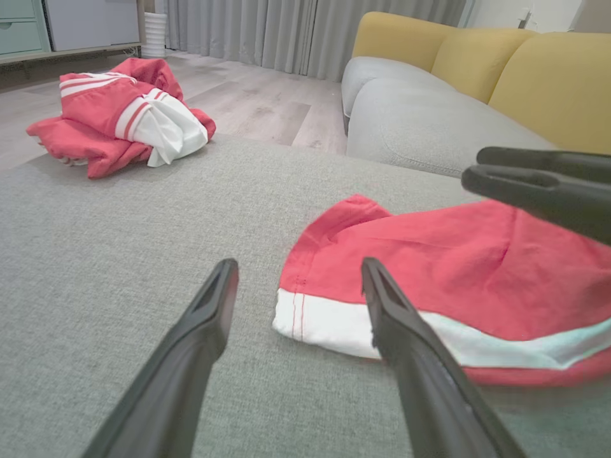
distance camera the spot at column 527, row 321
I need it in centimeters. Round it.

~19 cm

the depth at the spot at column 428, row 95? I need it in centimeters. Round it.

~108 cm

What's the distance to the spot at column 551, row 107 from the camera position? I need it in centimeters. Round it.

~104 cm

I'd like the distance from the camera to the spot at column 203, row 83. I need it in centimeters. Round it.

~233 cm

From the camera's point of view, how much farther is the spot at column 54, row 144 than the spot at column 541, row 310? I need it in centimeters. Round it.

~8 cm

Depth estimate for the spot at column 352, row 46, please. I need it in centimeters. Round it.

~327 cm

